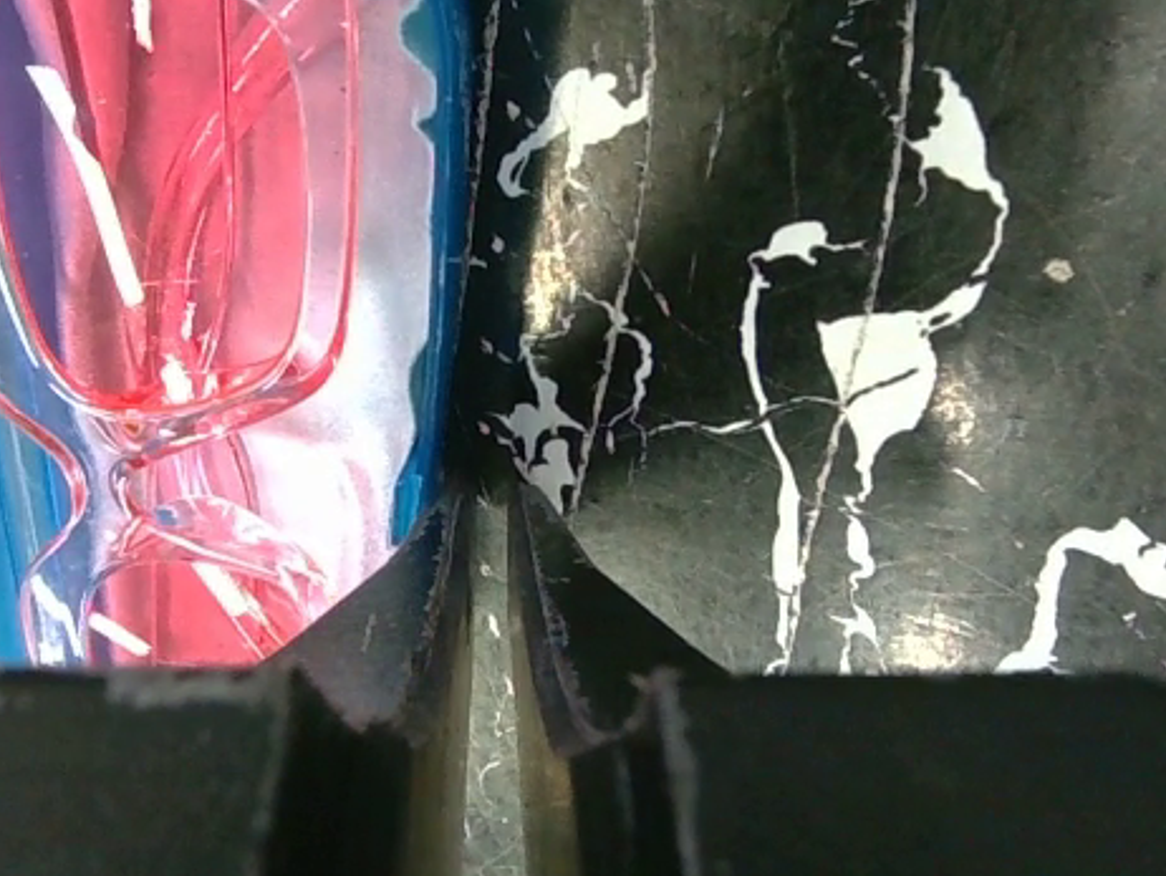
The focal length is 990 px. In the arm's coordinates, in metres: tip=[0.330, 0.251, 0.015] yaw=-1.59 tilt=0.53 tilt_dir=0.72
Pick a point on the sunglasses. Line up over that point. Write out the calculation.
Sunglasses: at (165, 175)
Going straight down, the gripper lands at: (496, 500)
Error right in the image ≈ -0.029 m
Error up in the image ≈ 0.056 m
Image right, in the arm's axes = (cos(yaw), sin(yaw)) = (cos(-1.59), sin(-1.59)) = (-0.019, -1.000)
Image up, in the arm's axes = (-sin(yaw), cos(yaw)) = (1.000, -0.019)
Move = error right × image right + error up × image up = -0.029 × (-0.019, -1.000) + 0.056 × (1.000, -0.019) = (0.057, 0.028) m
Goal = tip + move = (0.330, 0.251) + (0.057, 0.028) = (0.387, 0.279) m
Length of the move = √(0.057² + 0.028²) = 0.064 m
Lined up before the move (within 0.02 m)? 0.064 ≥ 0.02, so no
